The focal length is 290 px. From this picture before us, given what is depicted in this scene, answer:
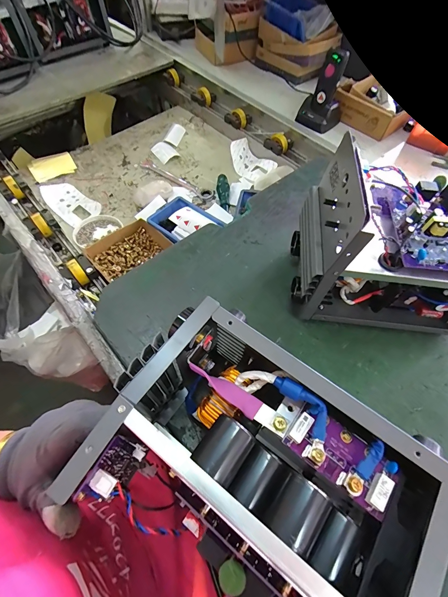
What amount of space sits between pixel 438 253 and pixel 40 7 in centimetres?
112.1

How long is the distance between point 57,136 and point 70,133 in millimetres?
40

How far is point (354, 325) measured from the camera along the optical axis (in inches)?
16.23

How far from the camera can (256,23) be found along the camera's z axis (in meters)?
0.788

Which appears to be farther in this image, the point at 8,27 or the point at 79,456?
the point at 8,27

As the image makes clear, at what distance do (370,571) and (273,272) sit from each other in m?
0.356

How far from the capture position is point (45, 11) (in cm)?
76.7

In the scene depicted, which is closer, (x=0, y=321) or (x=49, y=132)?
(x=0, y=321)

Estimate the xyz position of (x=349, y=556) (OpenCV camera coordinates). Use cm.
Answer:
(8.6, 17.6, 19.4)

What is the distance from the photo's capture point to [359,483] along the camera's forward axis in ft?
0.660

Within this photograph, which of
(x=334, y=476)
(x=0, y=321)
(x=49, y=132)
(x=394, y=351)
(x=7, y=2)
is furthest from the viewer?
(x=49, y=132)

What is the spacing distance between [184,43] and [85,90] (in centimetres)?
38.1

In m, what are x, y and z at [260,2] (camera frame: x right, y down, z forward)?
(0.108, -0.862, 0.832)

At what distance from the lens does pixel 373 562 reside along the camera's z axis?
0.194m

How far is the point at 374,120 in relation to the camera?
0.649 metres

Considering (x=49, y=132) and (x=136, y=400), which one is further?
(x=49, y=132)

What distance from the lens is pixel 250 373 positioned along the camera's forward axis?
249 mm

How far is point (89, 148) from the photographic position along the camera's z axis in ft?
2.494

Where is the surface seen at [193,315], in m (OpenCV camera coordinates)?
(-0.026, 0.015, 0.250)

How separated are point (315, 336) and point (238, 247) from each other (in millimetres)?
194

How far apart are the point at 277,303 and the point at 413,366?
20.2 cm

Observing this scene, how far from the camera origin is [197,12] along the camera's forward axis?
0.693 meters

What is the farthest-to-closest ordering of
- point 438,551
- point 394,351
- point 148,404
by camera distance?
1. point 394,351
2. point 148,404
3. point 438,551
